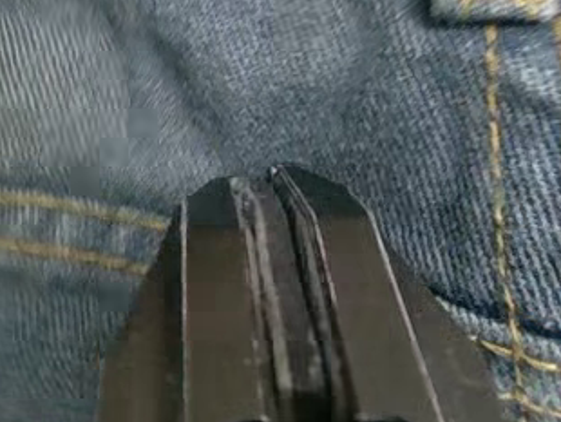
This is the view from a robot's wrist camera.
The surface at (478, 381) appears at a camera distance of 6.5 cm.
Along the optical axis, the surface at (147, 234) lies beyond the surface at (156, 352) by 3.7 cm.
The straight-line distance between the surface at (351, 69) and the surface at (147, 234) is 3.7 cm.
In the real scene, the surface at (218, 44) and the surface at (156, 352) are separated by 5.1 cm, point to point.
From the look of it, the surface at (218, 44) is 9.9 cm from the camera.
